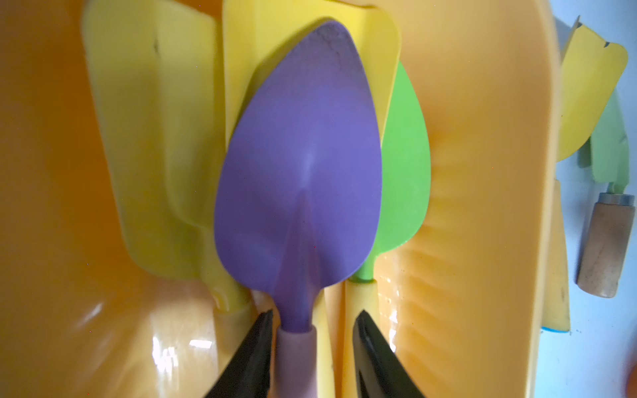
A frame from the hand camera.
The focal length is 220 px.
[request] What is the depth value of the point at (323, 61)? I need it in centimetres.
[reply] 7.8 cm
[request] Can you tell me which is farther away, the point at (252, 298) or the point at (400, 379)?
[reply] the point at (252, 298)
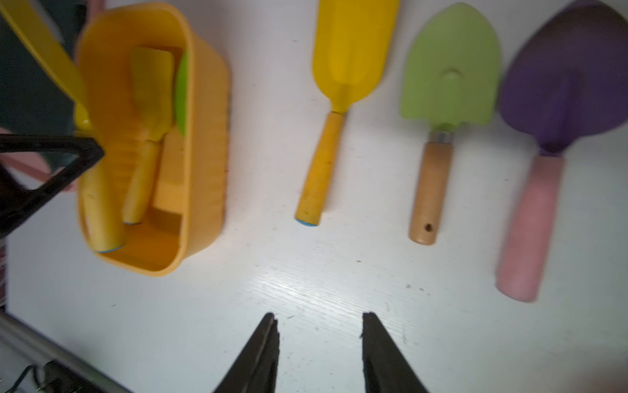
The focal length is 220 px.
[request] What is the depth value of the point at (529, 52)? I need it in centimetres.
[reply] 16.9 cm
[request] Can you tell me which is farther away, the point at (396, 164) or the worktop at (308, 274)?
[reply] the worktop at (308, 274)
